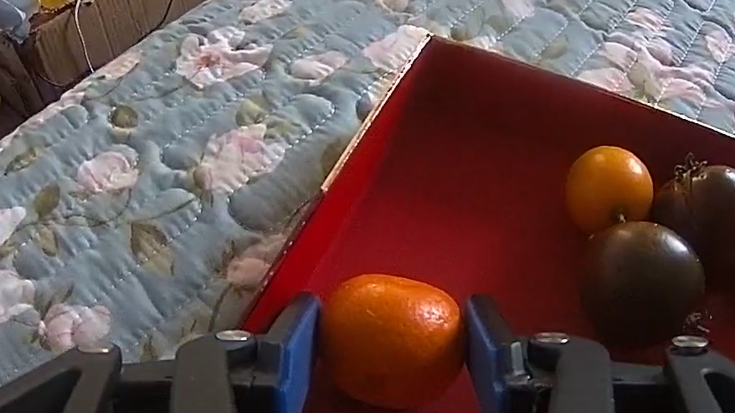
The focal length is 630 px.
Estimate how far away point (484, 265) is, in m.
0.193
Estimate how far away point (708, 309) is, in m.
0.186
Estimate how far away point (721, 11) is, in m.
0.323
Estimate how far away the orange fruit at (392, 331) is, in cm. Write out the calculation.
Physical size ~ 2.9 cm
Endpoints: (392, 276), (392, 408)
Size in the image = 408 - 276 = 132 px
Distance from the camera = focal length * physical size / size in the image = 630 * 2.9 / 132 = 13.8 cm
